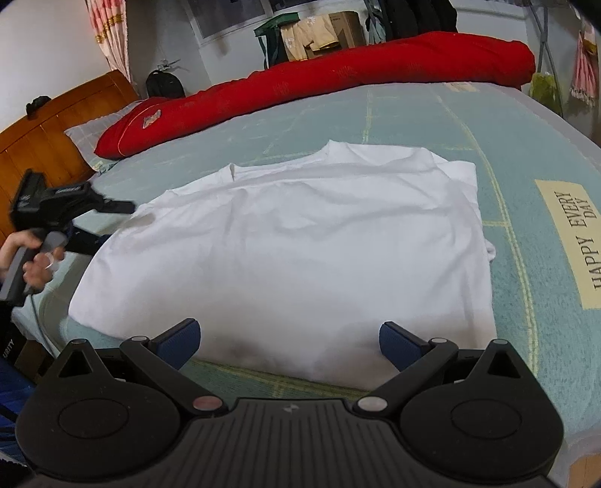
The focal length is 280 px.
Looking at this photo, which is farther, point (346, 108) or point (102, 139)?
point (102, 139)

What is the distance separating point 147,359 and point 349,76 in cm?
84.9

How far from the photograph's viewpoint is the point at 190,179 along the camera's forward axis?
18.70 inches

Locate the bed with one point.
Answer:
(526,149)

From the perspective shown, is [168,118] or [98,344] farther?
[168,118]

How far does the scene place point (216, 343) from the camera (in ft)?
0.617

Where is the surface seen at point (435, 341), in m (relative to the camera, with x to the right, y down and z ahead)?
(0.054, 0.031, 0.089)

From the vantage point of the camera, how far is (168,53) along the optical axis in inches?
75.16

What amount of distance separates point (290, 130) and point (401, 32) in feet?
3.950

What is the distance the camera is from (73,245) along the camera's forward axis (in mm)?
311

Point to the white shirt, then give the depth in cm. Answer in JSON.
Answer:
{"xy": [293, 240], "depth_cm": 22.0}

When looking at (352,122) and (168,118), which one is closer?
(352,122)

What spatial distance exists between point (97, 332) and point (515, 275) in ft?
1.313

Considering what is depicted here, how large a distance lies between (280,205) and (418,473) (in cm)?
24.0

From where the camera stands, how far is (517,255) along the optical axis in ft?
0.537

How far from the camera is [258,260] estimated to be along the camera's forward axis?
8.49 inches

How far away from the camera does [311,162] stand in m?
0.336

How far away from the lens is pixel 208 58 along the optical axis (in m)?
2.350

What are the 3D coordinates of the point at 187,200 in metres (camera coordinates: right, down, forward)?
(-0.141, -0.078, 0.357)
